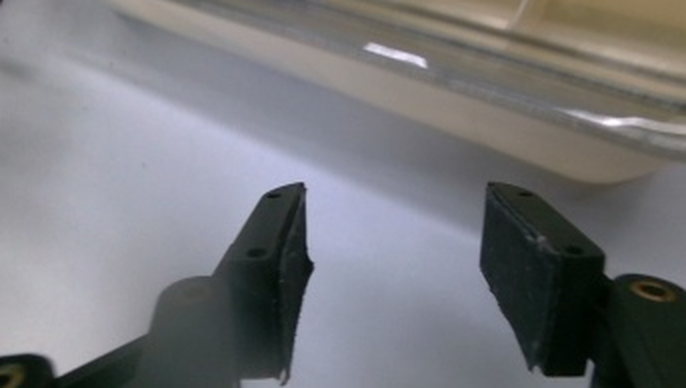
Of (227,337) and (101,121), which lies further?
(101,121)

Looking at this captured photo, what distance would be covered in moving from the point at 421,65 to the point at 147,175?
0.16m

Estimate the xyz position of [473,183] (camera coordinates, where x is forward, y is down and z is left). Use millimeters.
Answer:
(157, -4, -47)

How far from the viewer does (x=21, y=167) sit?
0.24 metres

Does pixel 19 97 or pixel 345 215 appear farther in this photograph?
pixel 19 97

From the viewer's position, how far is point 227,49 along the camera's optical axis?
200 mm

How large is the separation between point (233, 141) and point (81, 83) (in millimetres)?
106

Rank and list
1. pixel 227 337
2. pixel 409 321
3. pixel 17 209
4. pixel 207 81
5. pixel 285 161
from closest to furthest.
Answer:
pixel 227 337 < pixel 409 321 < pixel 285 161 < pixel 207 81 < pixel 17 209

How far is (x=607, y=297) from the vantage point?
0.222 ft

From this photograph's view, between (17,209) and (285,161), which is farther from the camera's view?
(17,209)

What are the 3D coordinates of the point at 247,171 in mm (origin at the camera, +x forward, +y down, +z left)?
(191, -10, 42)

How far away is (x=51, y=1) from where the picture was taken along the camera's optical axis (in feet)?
0.83

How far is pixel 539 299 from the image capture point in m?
0.07

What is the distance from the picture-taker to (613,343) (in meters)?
0.06

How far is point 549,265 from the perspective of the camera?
7.0 centimetres

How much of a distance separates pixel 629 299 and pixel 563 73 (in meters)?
0.11

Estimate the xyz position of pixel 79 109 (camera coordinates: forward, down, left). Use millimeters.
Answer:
(233, -45, 139)

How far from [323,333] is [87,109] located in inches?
6.76

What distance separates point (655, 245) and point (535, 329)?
3.48 inches

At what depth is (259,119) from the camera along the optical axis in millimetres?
193

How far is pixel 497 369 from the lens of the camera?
0.14m

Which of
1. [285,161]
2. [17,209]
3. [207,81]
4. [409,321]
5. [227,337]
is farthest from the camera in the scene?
[17,209]

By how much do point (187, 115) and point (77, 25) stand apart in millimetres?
99
